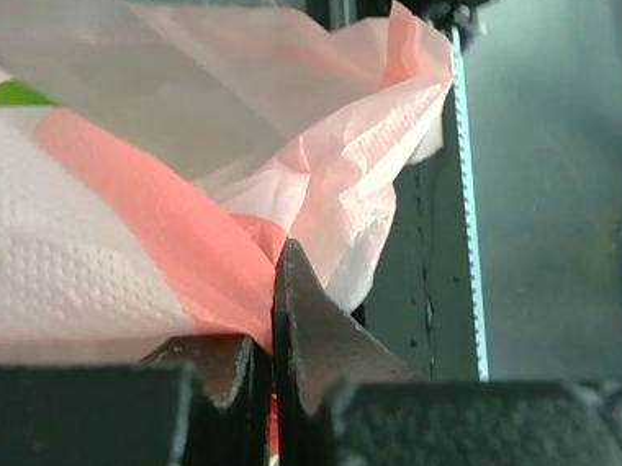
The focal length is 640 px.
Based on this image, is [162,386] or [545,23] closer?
[162,386]

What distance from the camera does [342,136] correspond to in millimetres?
159

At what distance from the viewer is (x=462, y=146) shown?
55.2 centimetres

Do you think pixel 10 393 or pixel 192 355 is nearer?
pixel 10 393

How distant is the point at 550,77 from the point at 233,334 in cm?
62.4

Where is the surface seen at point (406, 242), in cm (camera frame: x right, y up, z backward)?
(7.4, -0.7, -50.5)

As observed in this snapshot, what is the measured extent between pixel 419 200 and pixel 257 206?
0.390 metres

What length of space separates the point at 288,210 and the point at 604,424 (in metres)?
0.112

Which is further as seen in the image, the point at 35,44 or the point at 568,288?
the point at 568,288

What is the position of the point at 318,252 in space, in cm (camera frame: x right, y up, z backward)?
(0.2, -0.4, -14.7)

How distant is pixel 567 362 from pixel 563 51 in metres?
0.309

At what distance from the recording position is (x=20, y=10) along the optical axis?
28.5cm

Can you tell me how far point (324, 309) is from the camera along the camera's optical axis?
0.104 meters

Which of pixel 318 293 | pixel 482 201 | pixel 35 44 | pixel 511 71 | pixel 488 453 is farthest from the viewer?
pixel 511 71

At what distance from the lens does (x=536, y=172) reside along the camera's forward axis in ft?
1.997

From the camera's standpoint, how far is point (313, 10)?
0.478m

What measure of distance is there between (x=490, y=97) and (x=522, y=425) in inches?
22.97

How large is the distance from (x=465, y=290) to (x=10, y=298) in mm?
482

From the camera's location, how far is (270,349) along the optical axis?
0.093 m

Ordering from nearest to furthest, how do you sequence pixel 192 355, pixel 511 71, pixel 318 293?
pixel 192 355, pixel 318 293, pixel 511 71

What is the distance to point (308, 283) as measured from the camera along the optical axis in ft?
0.385

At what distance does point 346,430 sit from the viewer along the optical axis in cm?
3.6

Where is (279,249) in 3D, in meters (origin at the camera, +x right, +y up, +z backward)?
(-0.007, -0.003, -0.130)
